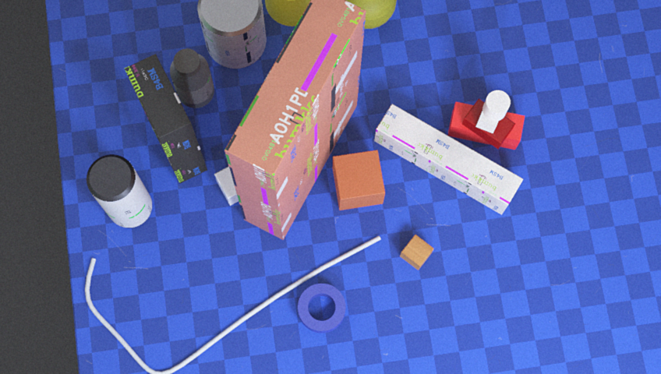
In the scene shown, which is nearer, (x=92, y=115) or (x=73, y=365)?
(x=92, y=115)

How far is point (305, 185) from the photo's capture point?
50.74 inches

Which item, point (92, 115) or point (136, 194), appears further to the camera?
point (92, 115)

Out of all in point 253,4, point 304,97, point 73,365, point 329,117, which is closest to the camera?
point 304,97

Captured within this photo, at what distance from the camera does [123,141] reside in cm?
136.1

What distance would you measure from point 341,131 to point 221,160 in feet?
0.486

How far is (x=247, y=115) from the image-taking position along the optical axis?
107.0 centimetres

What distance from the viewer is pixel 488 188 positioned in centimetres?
130.0

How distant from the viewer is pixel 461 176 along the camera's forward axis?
1.303 meters

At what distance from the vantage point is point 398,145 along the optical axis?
1325mm

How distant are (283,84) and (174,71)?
0.260 meters

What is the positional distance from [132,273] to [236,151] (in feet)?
1.067

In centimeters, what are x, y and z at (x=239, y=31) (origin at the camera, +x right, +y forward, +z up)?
(-10.3, 128.2, 17.7)

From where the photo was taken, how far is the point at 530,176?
1355 mm

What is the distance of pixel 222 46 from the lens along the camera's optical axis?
1.316 m

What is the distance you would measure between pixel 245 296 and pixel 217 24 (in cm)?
31.6

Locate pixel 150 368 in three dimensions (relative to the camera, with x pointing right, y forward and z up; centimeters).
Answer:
(-20.5, 128.7, -20.8)
